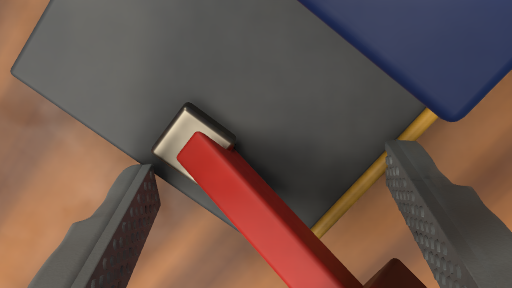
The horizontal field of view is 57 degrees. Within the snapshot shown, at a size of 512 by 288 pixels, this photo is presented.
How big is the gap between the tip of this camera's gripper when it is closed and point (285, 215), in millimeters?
23

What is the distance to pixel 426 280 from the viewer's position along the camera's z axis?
8.72 inches

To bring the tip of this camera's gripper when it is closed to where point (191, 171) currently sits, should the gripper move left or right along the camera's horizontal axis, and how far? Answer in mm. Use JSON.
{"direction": "left", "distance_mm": 26}

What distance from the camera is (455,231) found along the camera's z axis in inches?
4.25

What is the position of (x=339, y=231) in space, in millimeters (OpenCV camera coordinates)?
(38, 40, 215)

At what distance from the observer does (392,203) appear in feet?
0.684

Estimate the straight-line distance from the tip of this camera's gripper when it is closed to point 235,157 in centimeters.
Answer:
1.5

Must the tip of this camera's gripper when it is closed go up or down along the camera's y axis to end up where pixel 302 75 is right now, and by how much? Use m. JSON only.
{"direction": "up", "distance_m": 0.033}

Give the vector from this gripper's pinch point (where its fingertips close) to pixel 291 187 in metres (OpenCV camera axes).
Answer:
(0.008, 0.005, 0.003)

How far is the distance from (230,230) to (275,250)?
7.4 cm

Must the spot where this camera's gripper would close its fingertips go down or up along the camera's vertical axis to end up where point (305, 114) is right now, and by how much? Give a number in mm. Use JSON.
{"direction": "up", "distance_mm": 20}

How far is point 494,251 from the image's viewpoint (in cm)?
9.8

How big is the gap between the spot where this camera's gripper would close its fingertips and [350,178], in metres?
0.029

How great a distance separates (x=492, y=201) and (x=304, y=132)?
10.0cm

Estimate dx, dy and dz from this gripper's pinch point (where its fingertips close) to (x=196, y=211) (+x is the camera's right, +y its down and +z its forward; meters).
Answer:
(-0.032, 0.020, 0.047)

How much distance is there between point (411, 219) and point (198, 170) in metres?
0.069

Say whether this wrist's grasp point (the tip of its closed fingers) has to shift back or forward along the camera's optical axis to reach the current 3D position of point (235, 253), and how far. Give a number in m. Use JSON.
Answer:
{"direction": "forward", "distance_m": 0.054}

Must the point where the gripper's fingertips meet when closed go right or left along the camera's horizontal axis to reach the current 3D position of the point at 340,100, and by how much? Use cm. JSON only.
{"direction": "right", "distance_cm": 2.4}

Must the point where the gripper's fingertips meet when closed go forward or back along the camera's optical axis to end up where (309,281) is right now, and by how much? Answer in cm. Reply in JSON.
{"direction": "back", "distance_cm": 2.7}

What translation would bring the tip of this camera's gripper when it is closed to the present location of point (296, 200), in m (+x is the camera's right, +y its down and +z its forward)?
(0.010, 0.010, 0.004)
